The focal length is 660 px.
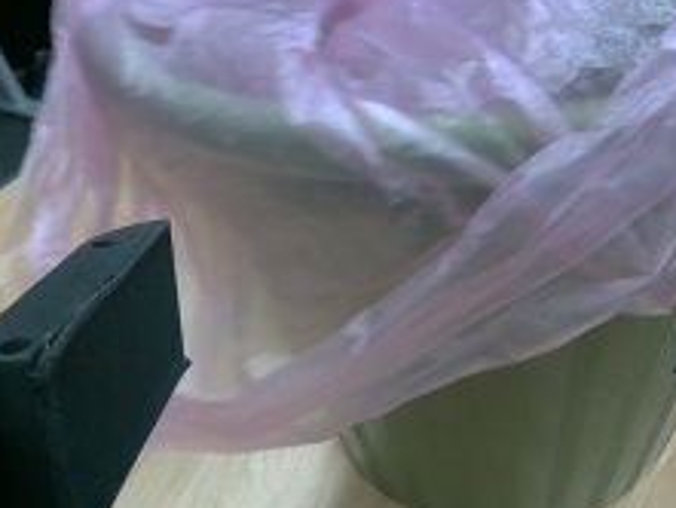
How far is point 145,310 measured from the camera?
0.299 feet

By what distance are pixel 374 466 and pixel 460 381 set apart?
8.8cm

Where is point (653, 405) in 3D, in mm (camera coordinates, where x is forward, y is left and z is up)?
(205, -100, -48)

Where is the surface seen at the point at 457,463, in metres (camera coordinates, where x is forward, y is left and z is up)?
(0.221, -0.040, -0.071)

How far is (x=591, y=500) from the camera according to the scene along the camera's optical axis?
241mm

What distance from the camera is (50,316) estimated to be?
0.074 m

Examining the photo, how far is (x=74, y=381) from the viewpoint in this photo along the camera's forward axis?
0.071 metres

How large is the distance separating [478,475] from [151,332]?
0.163 m

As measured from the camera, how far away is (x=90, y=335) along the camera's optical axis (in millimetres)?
75

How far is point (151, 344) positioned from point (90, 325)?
0.019 m

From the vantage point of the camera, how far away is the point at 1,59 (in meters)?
1.948

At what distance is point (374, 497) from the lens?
27.2cm

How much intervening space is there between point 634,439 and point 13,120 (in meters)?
2.153

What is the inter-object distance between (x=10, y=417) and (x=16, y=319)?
0.45 inches

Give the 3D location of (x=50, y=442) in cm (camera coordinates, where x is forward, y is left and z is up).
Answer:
(6.8, 2.9, -1.9)

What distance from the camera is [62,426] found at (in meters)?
0.069

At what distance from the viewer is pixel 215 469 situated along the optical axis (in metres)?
0.295
